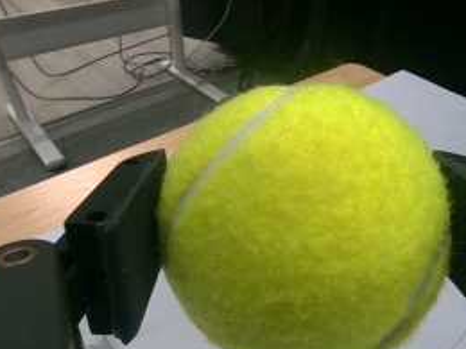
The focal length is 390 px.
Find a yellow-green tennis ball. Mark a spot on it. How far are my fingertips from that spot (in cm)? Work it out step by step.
Where the fingertips would meet: at (289, 194), depth: about 10.8 cm
Yellow-green tennis ball: at (305, 206), depth: about 7.7 cm
Forward = object depth - fingertip depth = 7.7 - 10.8 = -3.1 cm
Right of the fingertips: about 0.2 cm
Down from the fingertips: about 0.4 cm
Straight-line distance = sqrt(forward^2 + right^2 + down^2) = sqrt((-3.1)^2 + 0.2^2 + 0.4^2) = 3.1 cm
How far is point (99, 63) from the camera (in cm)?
214.1
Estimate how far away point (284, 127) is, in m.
0.080
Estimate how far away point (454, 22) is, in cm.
124.0
